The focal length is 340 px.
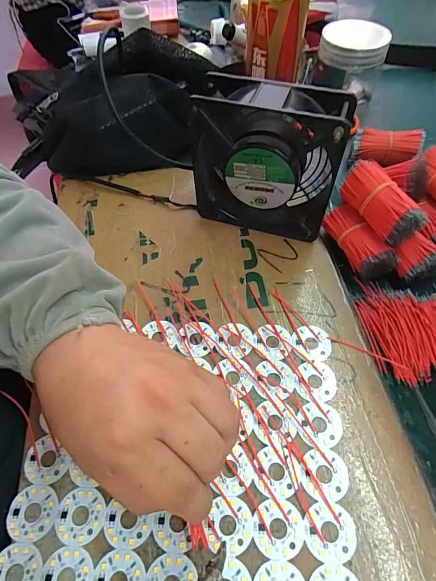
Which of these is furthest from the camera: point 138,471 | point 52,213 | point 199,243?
point 199,243

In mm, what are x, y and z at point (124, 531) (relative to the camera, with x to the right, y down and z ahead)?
(-57, 147, 206)

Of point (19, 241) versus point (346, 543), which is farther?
point (19, 241)

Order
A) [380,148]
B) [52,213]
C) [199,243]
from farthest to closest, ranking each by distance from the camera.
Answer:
[380,148] > [199,243] > [52,213]

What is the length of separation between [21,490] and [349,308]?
0.898ft

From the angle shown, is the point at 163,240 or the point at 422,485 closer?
the point at 422,485

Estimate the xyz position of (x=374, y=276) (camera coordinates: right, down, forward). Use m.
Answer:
(0.143, -0.013, 0.309)

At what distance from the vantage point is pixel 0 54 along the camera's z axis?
1.18m

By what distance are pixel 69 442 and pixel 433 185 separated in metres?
0.34

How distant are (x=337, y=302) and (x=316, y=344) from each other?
0.05 metres

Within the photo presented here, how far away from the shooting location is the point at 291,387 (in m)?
0.25

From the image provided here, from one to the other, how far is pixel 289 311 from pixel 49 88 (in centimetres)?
35.3

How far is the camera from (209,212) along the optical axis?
1.118ft

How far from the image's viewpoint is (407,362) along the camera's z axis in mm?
255

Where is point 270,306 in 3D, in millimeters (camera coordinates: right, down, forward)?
(45, 13, 290)

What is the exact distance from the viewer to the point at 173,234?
0.34 m

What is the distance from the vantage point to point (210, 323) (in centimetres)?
28.0

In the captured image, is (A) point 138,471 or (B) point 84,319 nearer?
(A) point 138,471

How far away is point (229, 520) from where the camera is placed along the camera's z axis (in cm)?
20.8

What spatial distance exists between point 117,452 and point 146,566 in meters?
0.10

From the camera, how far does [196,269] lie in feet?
1.03

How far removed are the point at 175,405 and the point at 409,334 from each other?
0.20m

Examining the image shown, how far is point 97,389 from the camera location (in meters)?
0.17
